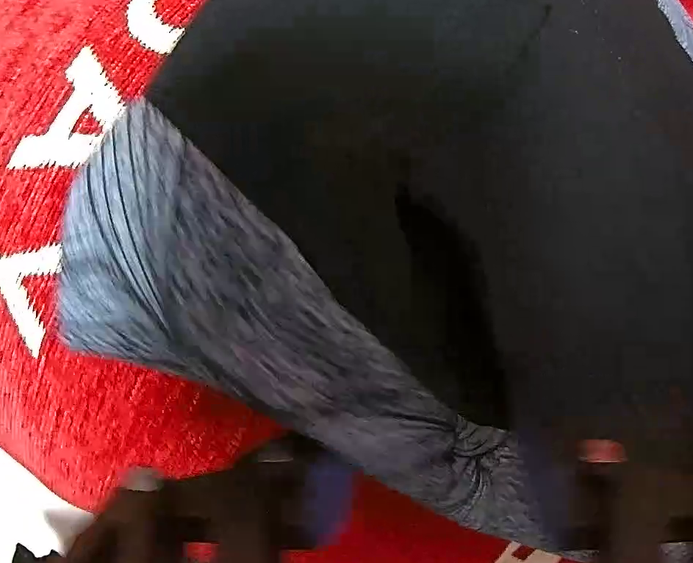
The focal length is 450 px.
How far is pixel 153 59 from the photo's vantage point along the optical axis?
0.383 feet

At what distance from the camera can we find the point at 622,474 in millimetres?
68

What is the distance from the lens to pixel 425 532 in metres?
0.150

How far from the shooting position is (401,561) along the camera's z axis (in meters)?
0.151

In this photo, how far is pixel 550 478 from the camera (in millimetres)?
78

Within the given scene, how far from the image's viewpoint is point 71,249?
8.8 cm

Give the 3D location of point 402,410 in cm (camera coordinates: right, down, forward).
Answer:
(1.1, 2.8, 9.4)

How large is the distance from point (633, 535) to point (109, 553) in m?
0.085

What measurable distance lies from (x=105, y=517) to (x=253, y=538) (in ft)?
0.106

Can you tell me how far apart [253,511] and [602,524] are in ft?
0.189

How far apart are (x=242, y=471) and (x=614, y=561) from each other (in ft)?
0.213

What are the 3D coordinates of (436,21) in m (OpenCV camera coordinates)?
(0.025, -0.079, 0.119)

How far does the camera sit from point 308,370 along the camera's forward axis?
0.289 ft

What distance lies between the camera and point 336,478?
0.302ft

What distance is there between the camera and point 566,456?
0.080m

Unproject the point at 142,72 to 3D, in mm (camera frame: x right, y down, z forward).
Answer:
(-64, -59, 116)
